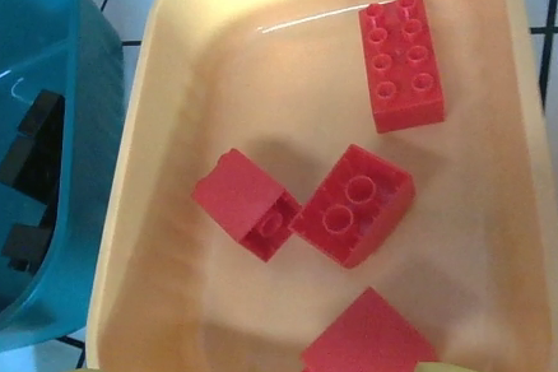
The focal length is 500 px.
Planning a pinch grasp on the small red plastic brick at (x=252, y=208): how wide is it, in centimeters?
3.1 cm
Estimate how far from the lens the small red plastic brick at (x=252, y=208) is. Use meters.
0.222 m
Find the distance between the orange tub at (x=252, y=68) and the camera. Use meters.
0.290 m
